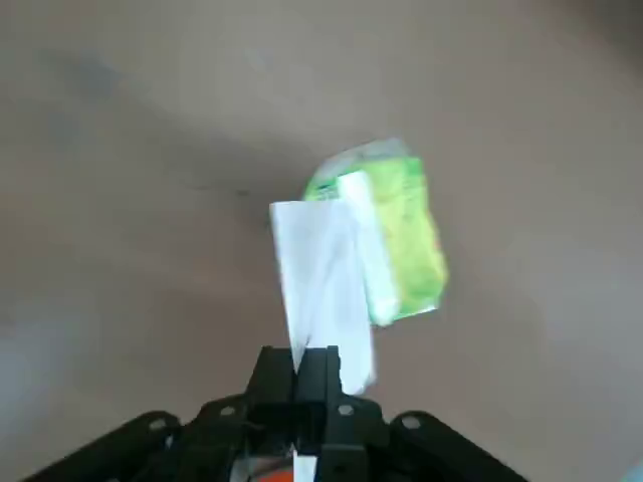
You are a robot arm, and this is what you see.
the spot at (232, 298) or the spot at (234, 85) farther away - The spot at (232, 298)
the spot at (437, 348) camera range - 0.394 meters
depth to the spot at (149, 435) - 0.090 meters
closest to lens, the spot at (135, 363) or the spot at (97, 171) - The spot at (97, 171)
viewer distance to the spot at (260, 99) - 0.319 meters
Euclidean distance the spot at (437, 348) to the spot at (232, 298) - 0.211 meters
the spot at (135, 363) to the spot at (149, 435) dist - 0.327 meters
